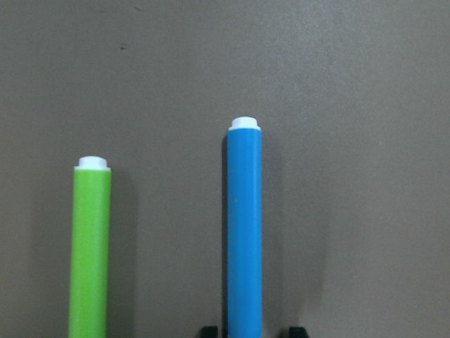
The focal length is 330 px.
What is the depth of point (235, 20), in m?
0.163
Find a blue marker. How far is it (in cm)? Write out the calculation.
Position in the image: (244, 132)
Opposite edges: (228, 227), (261, 227)
Apparent span = 261 - 228 = 33 px
Real span ~ 1.5 cm
Depth = focal length * real span / apparent span = 330 * 1.5 / 33 = 15.0 cm
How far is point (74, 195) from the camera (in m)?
0.143
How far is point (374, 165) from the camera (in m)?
0.161
